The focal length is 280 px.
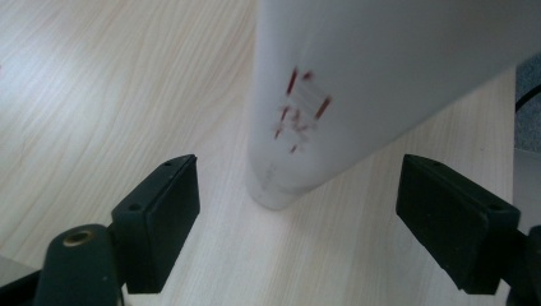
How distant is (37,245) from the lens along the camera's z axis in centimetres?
21.6

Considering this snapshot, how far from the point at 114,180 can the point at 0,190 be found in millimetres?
98

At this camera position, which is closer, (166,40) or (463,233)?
(463,233)

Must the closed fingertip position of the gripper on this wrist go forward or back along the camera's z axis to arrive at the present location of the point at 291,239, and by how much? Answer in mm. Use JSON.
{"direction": "forward", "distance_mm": 97}

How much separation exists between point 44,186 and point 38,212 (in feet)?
0.072

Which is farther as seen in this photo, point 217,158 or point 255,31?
point 255,31

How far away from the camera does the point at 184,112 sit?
0.258 meters

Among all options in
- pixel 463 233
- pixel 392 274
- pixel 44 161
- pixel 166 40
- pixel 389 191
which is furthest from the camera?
pixel 166 40

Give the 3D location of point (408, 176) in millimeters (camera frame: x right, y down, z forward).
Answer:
(43, 7, 86)

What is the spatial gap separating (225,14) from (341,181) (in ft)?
0.726

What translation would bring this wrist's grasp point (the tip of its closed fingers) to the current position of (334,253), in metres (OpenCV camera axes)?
(0.038, 0.067, 0.093)

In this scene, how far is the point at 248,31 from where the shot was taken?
295mm

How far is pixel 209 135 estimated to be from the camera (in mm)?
248

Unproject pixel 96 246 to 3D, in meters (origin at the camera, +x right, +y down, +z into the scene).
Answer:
(-0.037, 0.020, 0.058)

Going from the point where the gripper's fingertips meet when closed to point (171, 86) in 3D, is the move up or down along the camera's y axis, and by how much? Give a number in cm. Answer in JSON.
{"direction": "up", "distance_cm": 7.3}

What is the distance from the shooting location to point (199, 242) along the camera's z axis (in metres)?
0.212

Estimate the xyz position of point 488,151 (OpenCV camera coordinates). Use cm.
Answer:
(18.4, -0.2, 23.3)

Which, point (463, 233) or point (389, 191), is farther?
point (389, 191)

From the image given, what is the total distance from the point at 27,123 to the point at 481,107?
0.422 m

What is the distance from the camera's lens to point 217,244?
0.211 meters

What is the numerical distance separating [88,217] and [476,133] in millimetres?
334

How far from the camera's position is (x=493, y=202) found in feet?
0.211

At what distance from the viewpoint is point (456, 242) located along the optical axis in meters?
0.069

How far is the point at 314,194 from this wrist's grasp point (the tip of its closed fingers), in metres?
0.117

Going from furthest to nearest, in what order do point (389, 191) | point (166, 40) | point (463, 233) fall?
point (166, 40) > point (389, 191) > point (463, 233)

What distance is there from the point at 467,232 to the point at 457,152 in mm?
202

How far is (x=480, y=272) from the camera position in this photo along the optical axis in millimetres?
64
